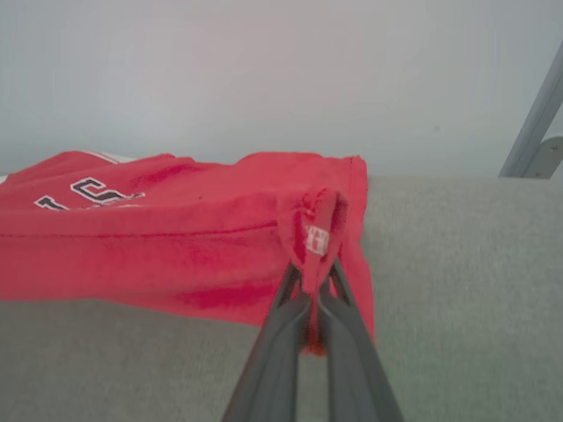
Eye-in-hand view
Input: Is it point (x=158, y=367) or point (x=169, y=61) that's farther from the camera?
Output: point (x=169, y=61)
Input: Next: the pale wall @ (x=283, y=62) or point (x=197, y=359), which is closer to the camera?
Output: point (x=197, y=359)
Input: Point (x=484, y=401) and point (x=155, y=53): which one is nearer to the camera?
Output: point (x=484, y=401)
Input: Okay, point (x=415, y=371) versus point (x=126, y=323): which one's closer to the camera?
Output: point (x=415, y=371)
